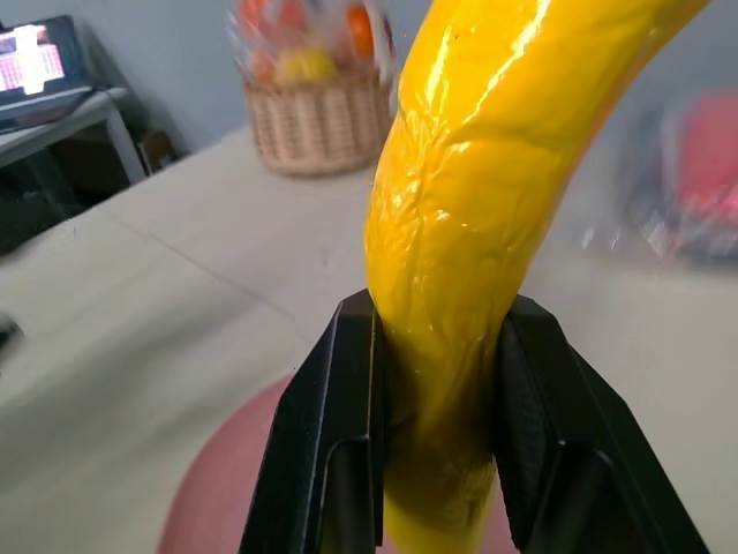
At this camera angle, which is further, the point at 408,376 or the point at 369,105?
the point at 369,105

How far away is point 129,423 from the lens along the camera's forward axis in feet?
1.046

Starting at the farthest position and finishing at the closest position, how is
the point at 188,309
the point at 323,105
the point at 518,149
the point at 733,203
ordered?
the point at 323,105 → the point at 188,309 → the point at 733,203 → the point at 518,149

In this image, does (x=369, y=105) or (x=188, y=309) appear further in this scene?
(x=369, y=105)

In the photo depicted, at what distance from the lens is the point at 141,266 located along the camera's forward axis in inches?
19.44

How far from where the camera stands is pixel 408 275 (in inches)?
2.62

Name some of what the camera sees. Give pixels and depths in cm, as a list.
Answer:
- banana (495,219): 6.2 cm

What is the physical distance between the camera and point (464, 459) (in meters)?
0.076

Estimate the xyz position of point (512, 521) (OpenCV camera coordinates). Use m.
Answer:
(0.022, 0.036, 0.066)

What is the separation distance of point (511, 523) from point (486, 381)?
0.021 meters

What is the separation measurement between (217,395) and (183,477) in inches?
2.59

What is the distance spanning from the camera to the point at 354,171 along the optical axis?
554 millimetres

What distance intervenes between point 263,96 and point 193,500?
1.311 ft

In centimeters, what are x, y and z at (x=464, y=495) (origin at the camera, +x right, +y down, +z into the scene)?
(1.8, 3.9, 8.0)

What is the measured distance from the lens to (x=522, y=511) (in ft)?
0.207

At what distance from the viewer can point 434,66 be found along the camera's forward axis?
2.53 inches

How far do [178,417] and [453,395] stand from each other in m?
0.293

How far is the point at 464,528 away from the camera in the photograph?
0.085 metres
